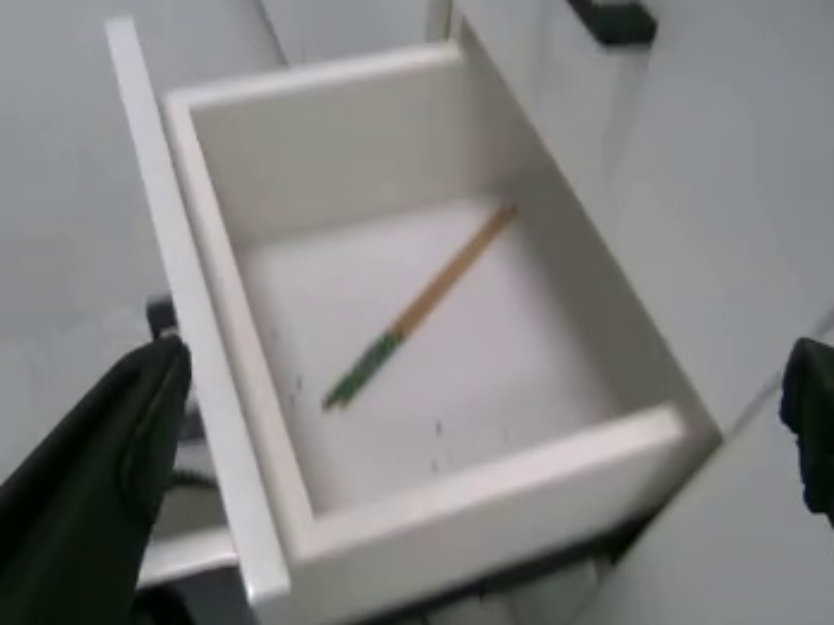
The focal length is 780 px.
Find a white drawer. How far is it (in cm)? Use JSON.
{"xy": [514, 460], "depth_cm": 37.4}
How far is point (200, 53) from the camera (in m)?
1.208
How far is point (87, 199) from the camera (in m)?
1.095
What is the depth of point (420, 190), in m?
0.623
